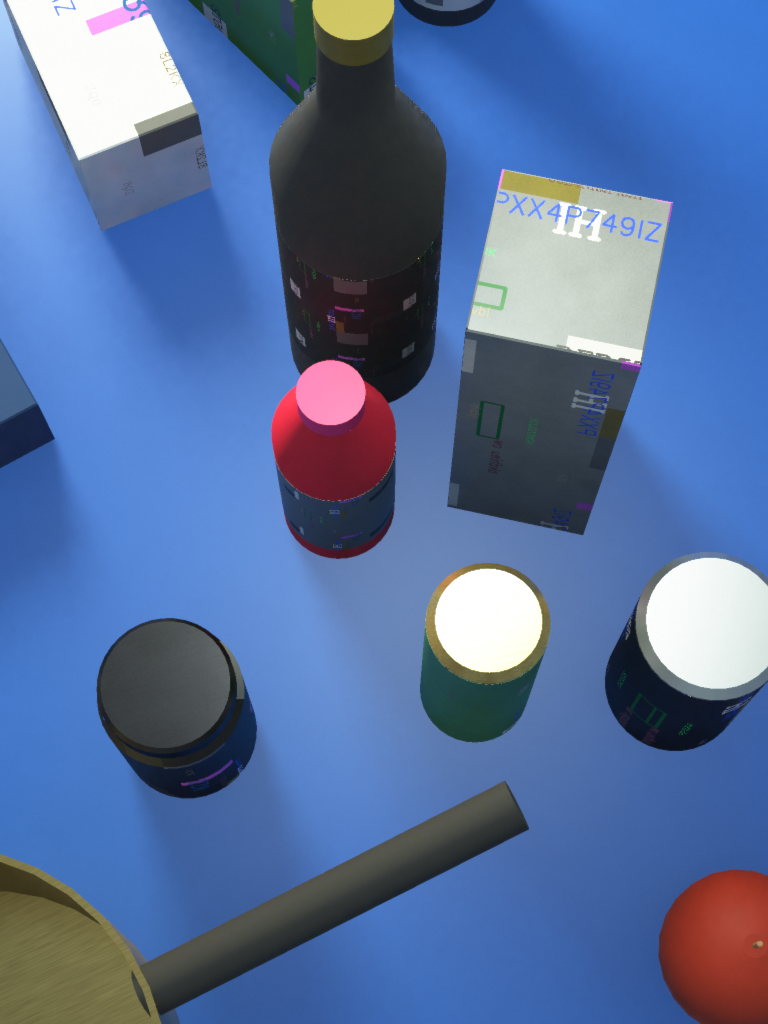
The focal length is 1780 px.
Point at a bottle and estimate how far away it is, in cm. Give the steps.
Position in the image: (360, 207)
Edge pixels: (273, 201), (443, 201)
Apparent size = 443 - 273 = 170 px
True size ≈ 7.3 cm
Distance from the camera = focal length · true size / apparent size = 1780 · 7.3 / 170 = 76.4 cm
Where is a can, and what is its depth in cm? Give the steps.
Position in the image: (482, 650)
Edge pixels: (423, 647), (542, 657)
Apparent size = √((542 - 423)² + (657 - 647)²) = 119 px
True size ≈ 5.1 cm
Distance from the camera = focal length · true size / apparent size = 1780 · 5.1 / 119 = 76.3 cm
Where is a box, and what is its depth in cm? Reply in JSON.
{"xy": [113, 102], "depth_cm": 89.6}
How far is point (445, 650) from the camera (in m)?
0.747
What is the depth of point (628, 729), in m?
0.862
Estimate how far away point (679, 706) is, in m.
0.779
